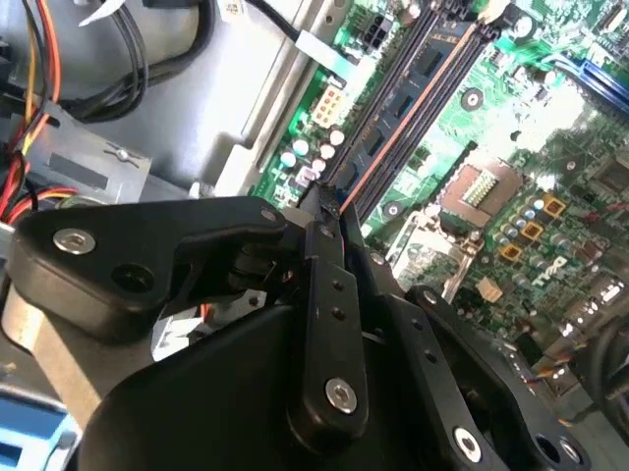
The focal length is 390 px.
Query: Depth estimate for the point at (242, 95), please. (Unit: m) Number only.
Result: 0.222
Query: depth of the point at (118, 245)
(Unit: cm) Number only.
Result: 7.4
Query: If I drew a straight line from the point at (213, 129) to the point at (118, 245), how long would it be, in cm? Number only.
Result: 17.2
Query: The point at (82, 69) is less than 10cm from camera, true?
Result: No.
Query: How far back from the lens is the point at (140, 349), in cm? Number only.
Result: 6.9
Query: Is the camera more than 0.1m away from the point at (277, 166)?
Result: Yes.
